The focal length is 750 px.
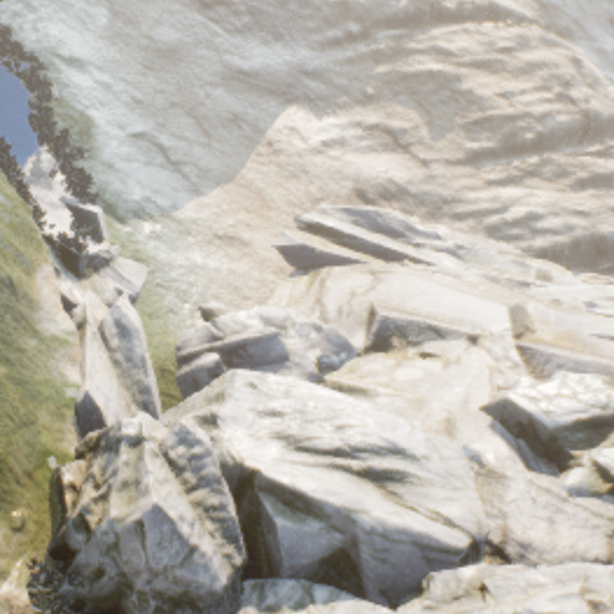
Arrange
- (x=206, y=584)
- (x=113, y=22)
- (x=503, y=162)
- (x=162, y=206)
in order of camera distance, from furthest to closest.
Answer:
(x=503, y=162) → (x=113, y=22) → (x=162, y=206) → (x=206, y=584)

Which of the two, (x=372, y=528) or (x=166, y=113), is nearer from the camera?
(x=372, y=528)

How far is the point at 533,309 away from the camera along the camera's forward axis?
86.5ft

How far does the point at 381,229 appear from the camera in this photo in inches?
1201

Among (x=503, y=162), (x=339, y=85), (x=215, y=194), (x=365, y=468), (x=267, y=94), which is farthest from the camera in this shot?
(x=503, y=162)

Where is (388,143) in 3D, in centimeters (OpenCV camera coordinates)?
(362, -775, 3557)

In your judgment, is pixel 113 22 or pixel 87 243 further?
pixel 113 22

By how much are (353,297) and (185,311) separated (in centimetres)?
613

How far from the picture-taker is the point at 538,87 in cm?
4365

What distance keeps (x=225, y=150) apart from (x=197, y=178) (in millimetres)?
2821

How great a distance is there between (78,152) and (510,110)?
26152 mm

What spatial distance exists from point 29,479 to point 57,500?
73 centimetres

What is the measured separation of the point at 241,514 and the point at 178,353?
6.10m

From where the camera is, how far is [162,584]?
12533 mm

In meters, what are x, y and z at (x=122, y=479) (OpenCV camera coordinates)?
(-3.30, 3.00, 13.22)

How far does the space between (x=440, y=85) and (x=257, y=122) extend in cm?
1244

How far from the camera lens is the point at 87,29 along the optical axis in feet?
90.0

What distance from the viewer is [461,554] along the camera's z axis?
15.8m

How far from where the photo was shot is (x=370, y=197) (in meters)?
32.6

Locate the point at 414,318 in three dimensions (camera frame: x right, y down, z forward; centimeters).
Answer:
(307, 22, 2402)

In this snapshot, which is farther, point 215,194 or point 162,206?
point 215,194

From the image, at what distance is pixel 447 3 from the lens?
4451cm

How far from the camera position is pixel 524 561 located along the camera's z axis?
16.0 metres
